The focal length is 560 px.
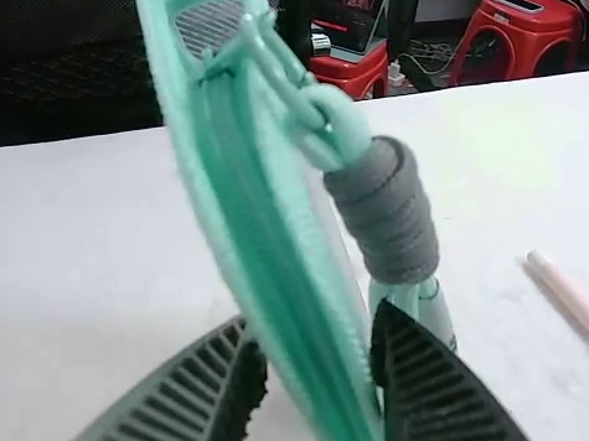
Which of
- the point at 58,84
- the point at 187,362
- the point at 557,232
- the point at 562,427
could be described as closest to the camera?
the point at 187,362

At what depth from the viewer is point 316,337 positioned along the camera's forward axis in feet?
0.399

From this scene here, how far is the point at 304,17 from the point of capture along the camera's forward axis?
753 mm

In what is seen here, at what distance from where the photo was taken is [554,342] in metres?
0.323

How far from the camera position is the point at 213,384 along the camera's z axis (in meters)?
0.109

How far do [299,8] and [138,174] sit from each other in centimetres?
41.7

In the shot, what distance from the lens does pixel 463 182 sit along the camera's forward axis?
440 mm

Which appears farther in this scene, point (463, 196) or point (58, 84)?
point (58, 84)

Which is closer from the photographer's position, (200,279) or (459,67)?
(200,279)

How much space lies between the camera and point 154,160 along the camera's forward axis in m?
0.446

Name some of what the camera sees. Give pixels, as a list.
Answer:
- grey-gripped pen [387, 211]

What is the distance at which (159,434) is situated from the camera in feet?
0.317

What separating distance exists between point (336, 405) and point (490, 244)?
289 millimetres

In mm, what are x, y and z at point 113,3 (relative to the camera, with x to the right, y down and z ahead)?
(-206, -247, 635)

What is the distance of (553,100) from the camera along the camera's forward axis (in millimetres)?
550

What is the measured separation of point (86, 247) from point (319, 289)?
0.287m

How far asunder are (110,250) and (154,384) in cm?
27.7

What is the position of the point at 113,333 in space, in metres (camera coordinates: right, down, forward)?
(-0.102, 0.064, 0.317)
